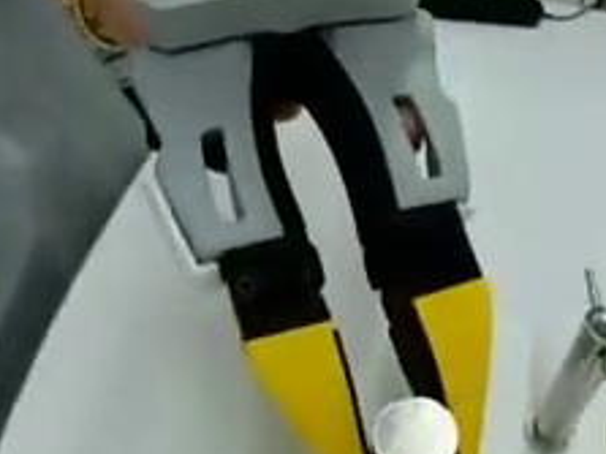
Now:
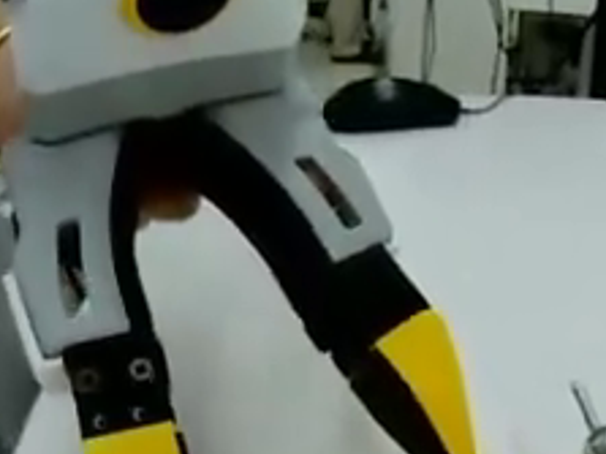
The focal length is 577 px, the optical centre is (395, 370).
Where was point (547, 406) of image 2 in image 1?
[568, 293]
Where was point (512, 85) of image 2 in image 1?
out of view
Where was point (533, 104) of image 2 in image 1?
out of view
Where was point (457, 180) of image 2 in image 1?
[527, 80]
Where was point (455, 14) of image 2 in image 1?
out of view
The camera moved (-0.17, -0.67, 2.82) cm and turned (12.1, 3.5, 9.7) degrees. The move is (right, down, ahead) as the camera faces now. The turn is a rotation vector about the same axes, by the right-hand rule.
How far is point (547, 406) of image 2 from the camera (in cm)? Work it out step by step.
In image 1: (568, 293)
Lens distortion: too large to triangulate
Depth by eye ≈ 21.6 cm
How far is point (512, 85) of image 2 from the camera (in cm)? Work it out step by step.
In image 1: out of view, so can't triangulate
Depth by eye ≈ 201.3 cm
